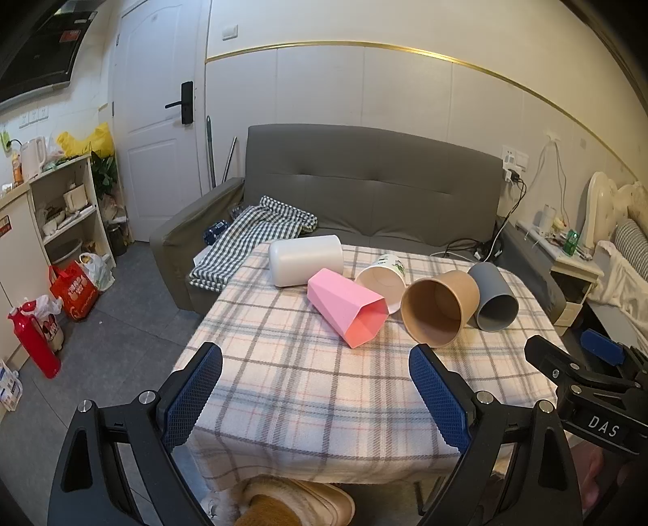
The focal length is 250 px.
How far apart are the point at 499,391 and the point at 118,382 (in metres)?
1.122

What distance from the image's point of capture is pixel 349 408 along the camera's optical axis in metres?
0.218

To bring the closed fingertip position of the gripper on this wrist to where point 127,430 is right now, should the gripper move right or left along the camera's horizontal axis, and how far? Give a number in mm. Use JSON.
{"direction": "left", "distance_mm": 55}

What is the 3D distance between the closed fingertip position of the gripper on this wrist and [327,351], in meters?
0.158

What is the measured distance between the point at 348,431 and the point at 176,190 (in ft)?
5.157

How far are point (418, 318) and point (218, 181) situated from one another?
1.223 m

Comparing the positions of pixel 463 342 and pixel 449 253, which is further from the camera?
pixel 449 253

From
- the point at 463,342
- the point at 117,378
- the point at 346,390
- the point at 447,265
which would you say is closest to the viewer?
the point at 346,390

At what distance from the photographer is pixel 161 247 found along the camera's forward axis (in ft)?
2.261

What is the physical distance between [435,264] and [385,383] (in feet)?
1.007

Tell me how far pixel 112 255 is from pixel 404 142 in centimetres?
184.8

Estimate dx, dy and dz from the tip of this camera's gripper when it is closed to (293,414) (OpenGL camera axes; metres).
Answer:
(-0.020, -0.096, -0.080)

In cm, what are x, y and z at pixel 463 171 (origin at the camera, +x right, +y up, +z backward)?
(61.8, 43.8, -83.3)

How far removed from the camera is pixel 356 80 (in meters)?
0.825

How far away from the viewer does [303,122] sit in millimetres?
982

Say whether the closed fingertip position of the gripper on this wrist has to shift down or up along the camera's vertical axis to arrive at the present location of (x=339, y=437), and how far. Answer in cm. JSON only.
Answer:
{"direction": "down", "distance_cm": 11.0}

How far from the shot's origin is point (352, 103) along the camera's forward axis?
893 millimetres

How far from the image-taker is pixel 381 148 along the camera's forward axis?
2.892 feet

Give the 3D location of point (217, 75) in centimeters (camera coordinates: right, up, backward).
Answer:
(-49.3, 102.2, -88.2)

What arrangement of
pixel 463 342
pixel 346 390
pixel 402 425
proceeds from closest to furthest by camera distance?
pixel 402 425, pixel 346 390, pixel 463 342

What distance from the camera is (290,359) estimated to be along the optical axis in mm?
266

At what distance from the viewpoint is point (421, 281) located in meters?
0.274

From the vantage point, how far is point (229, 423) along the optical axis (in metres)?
0.195

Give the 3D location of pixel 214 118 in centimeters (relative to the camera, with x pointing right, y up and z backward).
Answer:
(-51.6, 81.8, -102.1)

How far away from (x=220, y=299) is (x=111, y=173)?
5.802 feet

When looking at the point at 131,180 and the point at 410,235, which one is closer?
the point at 410,235

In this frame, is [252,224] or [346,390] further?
[252,224]
